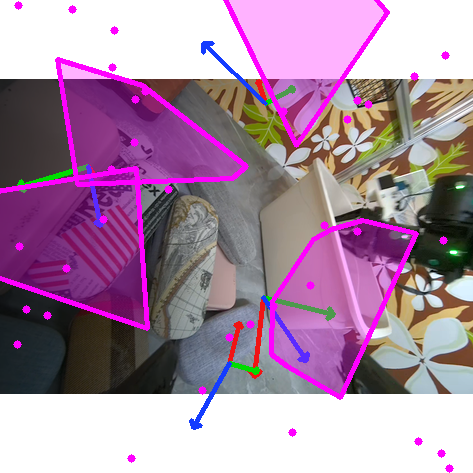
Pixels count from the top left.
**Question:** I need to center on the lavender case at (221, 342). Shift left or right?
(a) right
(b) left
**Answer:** b

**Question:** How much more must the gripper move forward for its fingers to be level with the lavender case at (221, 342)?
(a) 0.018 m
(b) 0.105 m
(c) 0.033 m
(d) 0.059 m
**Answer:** b

